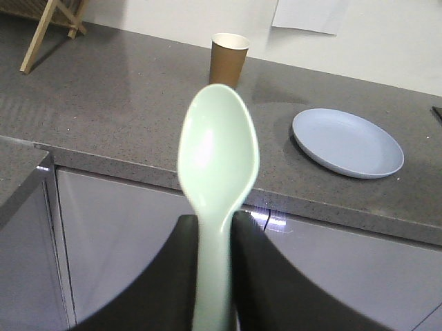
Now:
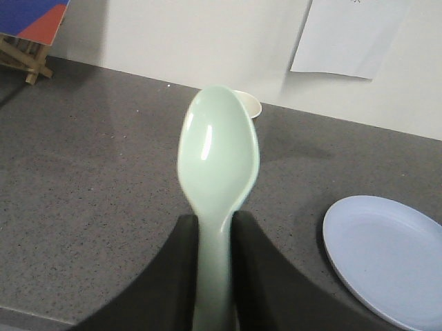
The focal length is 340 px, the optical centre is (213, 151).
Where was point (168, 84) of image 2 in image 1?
[177, 42]
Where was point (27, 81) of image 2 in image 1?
[69, 35]
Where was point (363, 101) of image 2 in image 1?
[330, 54]
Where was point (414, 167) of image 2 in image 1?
[366, 99]
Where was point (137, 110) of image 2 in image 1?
[154, 58]
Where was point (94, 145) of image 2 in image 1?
[126, 77]
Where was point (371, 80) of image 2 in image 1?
[335, 35]
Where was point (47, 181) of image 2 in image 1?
[99, 95]
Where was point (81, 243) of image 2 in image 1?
[129, 127]
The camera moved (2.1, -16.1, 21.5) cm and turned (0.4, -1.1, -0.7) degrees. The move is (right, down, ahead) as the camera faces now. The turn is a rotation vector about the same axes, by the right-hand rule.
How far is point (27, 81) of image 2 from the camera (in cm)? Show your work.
In image 1: (69, 35)
Lens distortion: small
Corrected for the turn = (69, 35) rotated by (-0.4, 1.1, 0.7) degrees = (78, 37)
Shift in x = 78 − 27 = 51 px
Pixels from centre = 78 − 213 = -135 px
Depth = (focal length × move right − pixels from centre × move ahead) / shift = (340 × 2.1 − (-135) × 21.5) / 51 = (714 − (-2902.5)) / 51 = 3616.5 / 51 = 70.9 cm
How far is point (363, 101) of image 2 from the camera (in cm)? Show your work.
In image 1: (330, 54)
Lens distortion: small
Corrected for the turn = (330, 54) rotated by (-0.4, 1.1, 0.7) degrees = (338, 57)
Shift in y = 57 − 101 = -44 px
Pixels from centre = 57 − 151 = -94 px
Depth = (focal length × move down − pixels from centre × move ahead) / shift = (340 × (-16.1) − (-94) × 21.5) / (-44) = (-5474 − (-2021)) / (-44) = -3453 / (-44) = 78.5 cm
